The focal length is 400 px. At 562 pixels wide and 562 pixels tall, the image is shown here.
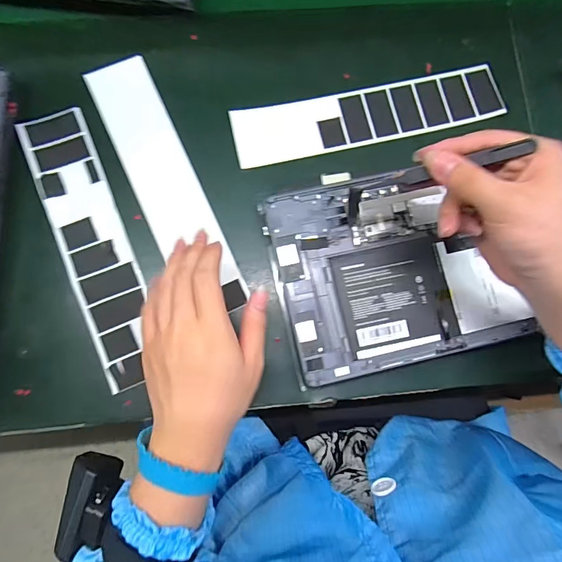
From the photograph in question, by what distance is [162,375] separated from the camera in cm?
27.9

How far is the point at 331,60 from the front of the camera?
397 millimetres

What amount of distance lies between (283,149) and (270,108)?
43 mm

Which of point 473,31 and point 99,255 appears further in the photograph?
point 473,31

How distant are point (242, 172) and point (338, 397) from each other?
0.747 ft

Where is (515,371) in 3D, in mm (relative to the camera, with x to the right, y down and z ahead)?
(211, 82, 361)

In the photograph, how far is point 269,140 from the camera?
0.386m

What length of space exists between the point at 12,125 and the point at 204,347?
286mm

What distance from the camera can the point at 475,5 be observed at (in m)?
0.405

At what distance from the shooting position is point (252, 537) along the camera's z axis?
1.050 feet

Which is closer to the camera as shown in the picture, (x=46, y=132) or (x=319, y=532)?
(x=319, y=532)

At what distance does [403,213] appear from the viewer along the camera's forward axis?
35.8 cm

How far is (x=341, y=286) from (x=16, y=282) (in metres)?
0.304

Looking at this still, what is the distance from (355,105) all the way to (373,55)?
5.3cm

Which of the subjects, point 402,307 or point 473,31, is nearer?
point 402,307

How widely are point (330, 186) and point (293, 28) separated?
172mm

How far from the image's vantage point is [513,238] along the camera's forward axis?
251 millimetres

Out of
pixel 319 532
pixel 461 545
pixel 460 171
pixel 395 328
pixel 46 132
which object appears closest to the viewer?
pixel 461 545

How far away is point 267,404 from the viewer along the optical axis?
35.7 centimetres

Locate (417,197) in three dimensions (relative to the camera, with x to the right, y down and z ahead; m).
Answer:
(0.122, -0.075, 0.358)

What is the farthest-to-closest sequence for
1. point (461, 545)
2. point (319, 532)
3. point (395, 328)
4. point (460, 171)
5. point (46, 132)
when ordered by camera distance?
point (46, 132), point (395, 328), point (319, 532), point (460, 171), point (461, 545)

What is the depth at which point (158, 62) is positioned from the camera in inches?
15.46

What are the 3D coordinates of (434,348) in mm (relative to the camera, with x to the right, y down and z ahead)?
(132, 58, 342)
